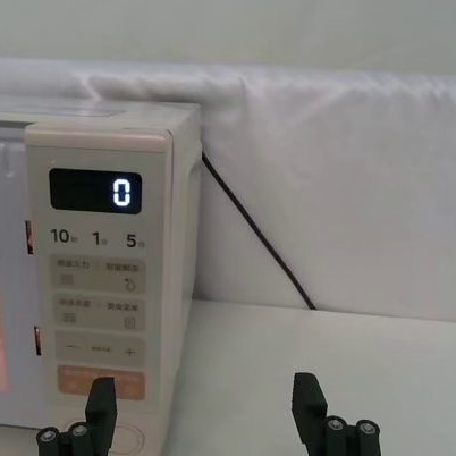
> Quick one: depth of the display?
I'd estimate 255 millimeters.
> Length of the display?
Roughly 53 millimeters at its longest.
> How wide is the display from the gripper's point of view?
Best guess: 24 millimeters.
